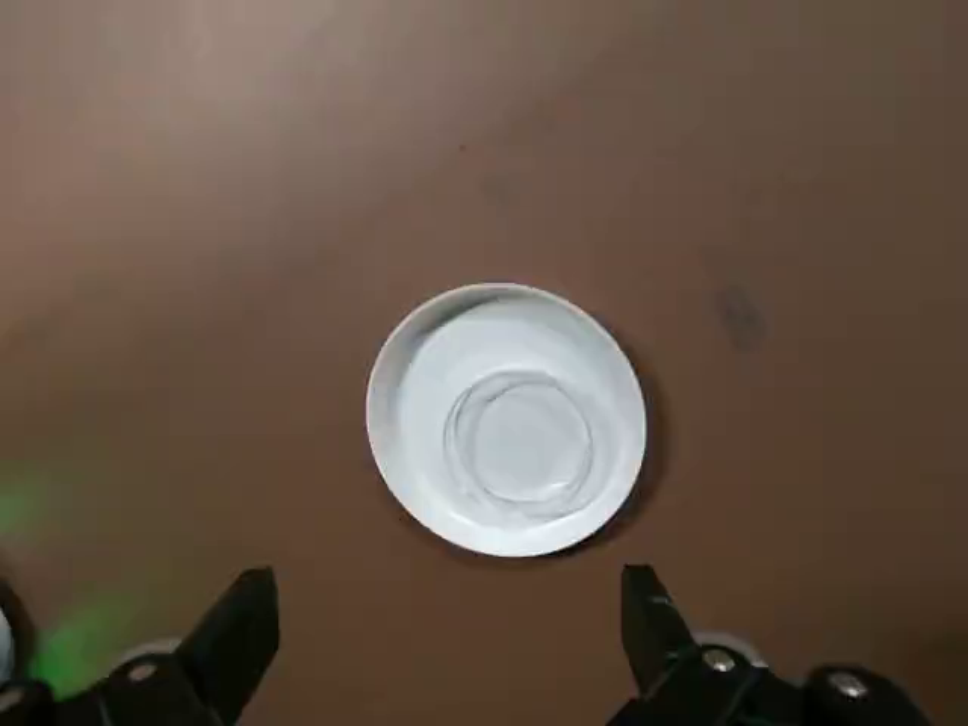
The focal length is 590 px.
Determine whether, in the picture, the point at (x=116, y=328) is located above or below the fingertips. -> above
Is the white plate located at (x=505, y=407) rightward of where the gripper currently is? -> yep
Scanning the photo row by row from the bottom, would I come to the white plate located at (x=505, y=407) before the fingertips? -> nope
